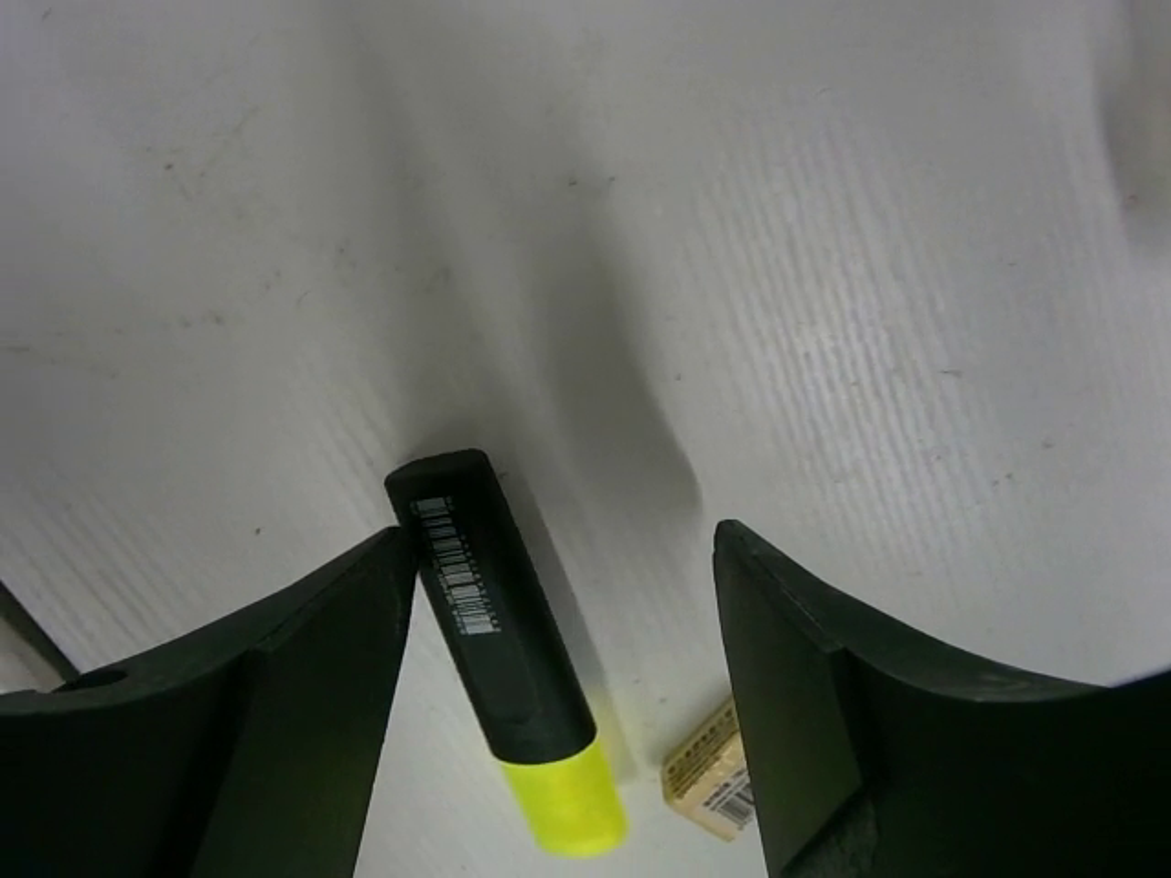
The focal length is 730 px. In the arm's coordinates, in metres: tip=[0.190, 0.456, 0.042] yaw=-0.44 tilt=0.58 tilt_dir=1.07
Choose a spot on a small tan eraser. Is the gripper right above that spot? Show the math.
Small tan eraser: pixel (714, 792)
Going straight down, the gripper lands at: (563, 514)
Gap right in the picture ≈ 0.035 m
Gap up in the picture ≈ -0.070 m
Picture right, in the arm's axes = (cos(yaw), sin(yaw)) = (cos(-0.44), sin(-0.44)) = (0.905, -0.426)
Picture up, in the arm's axes = (-sin(yaw), cos(yaw)) = (0.426, 0.905)
Move = gap right × picture right + gap up × picture up = 0.035 × (0.905, -0.426) + (-0.070) × (0.426, 0.905) = (0.002, -0.078) m
Target = tip + move = (0.190, 0.456) + (0.002, -0.078) = (0.192, 0.378) m
Distance to move = √(0.002² + (-0.078)²) = 0.078 m
Lined up (within 0.02 m)? 0.078 ≥ 0.02, so no
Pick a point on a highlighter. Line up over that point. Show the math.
Highlighter: pixel (498, 631)
Going straight down, the gripper lands at: (563, 514)
Gap right in the picture ≈ -0.014 m
Gap up in the picture ≈ -0.020 m
Picture right, in the arm's axes = (cos(yaw), sin(yaw)) = (cos(-0.44), sin(-0.44)) = (0.905, -0.426)
Picture up, in the arm's axes = (-sin(yaw), cos(yaw)) = (0.426, 0.905)
Move = gap right × picture right + gap up × picture up = -0.014 × (0.905, -0.426) + (-0.020) × (0.426, 0.905) = (-0.021, -0.012) m
Target = tip + move = (0.190, 0.456) + (-0.021, -0.012) = (0.169, 0.444) m
Distance to move = √((-0.021)² + (-0.012)²) = 0.024 m
Lined up already (within 0.02 m)? 0.024 ≥ 0.02, so no
